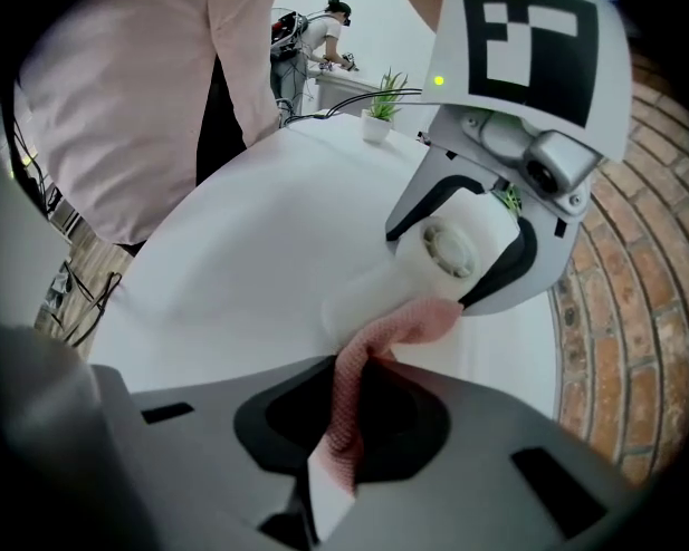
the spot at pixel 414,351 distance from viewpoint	121 mm.
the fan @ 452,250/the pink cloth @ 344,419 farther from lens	The fan.
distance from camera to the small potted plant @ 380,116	219 mm.
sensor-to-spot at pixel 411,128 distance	1526 mm.
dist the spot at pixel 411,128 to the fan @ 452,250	2319 mm.
